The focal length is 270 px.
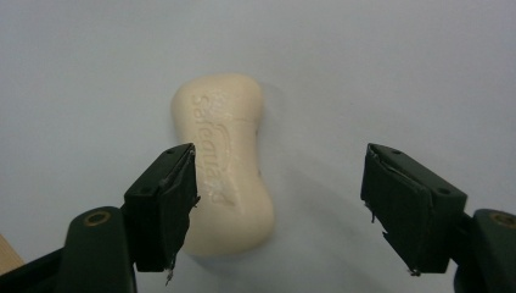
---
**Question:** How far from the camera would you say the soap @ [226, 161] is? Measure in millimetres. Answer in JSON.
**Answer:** {"value_mm": 123}

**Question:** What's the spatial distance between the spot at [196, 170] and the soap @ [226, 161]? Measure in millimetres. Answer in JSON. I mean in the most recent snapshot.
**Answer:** {"value_mm": 14}

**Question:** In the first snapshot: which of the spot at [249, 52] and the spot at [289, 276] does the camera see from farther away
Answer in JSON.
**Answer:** {"value": "spot at [249, 52]"}

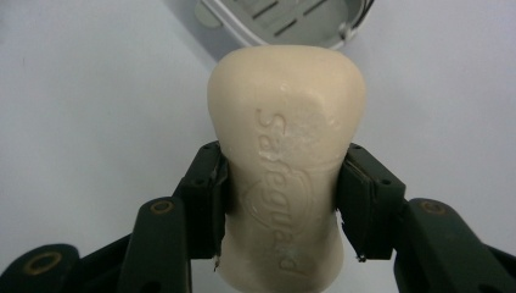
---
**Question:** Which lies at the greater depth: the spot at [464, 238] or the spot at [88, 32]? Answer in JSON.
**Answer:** {"value": "spot at [88, 32]"}

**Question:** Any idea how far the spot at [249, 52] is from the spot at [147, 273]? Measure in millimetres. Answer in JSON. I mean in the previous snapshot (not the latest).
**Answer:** {"value_mm": 146}

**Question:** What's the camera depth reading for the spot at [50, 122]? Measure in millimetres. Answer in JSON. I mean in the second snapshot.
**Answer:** {"value_mm": 191}

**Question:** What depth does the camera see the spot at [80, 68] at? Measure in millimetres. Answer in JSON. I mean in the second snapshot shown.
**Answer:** {"value_mm": 194}

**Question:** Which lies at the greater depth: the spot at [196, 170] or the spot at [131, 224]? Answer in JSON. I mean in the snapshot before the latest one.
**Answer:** {"value": "spot at [196, 170]"}

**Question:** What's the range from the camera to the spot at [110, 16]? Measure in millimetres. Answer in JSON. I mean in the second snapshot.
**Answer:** {"value_mm": 197}

